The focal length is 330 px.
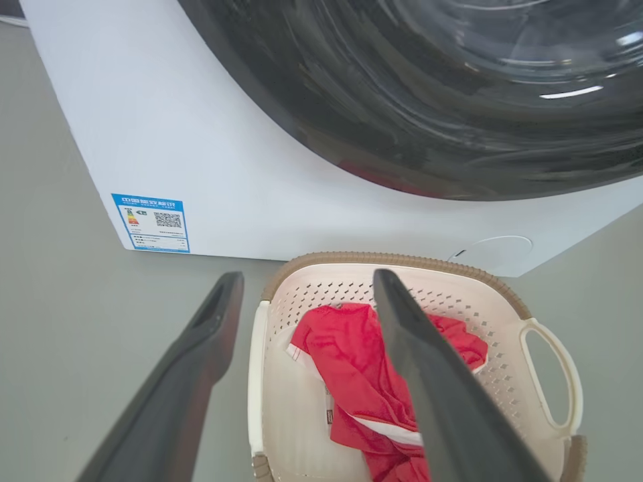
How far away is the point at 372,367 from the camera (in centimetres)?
40.2

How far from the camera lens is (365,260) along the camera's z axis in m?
0.349

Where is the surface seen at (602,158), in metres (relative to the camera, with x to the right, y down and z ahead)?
(0.227, -0.067, 0.261)

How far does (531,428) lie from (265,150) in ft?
1.217

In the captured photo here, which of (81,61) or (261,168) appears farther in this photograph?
(261,168)

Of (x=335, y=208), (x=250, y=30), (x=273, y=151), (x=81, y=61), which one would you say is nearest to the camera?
(x=250, y=30)

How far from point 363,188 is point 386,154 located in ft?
0.248

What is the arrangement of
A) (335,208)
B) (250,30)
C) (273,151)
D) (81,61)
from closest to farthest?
(250,30)
(81,61)
(273,151)
(335,208)

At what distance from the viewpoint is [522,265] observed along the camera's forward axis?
51.3 cm

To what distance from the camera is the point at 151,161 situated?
0.284 meters

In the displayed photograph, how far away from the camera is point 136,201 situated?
335 millimetres

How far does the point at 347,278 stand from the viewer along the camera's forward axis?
1.215 feet

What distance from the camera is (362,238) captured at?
414mm

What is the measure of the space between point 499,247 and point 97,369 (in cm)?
52.2

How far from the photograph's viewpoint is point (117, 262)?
421mm

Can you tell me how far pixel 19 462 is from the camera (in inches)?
12.10

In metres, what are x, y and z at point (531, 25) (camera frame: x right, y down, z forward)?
(0.145, -0.149, 0.218)

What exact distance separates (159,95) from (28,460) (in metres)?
0.381

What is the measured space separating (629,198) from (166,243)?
21.55 inches

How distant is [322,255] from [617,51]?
10.99 inches

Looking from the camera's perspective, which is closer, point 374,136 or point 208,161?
point 374,136

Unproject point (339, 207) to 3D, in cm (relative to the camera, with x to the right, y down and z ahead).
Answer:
(1.9, -3.7, 35.3)

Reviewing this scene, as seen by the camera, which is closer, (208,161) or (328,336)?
(208,161)
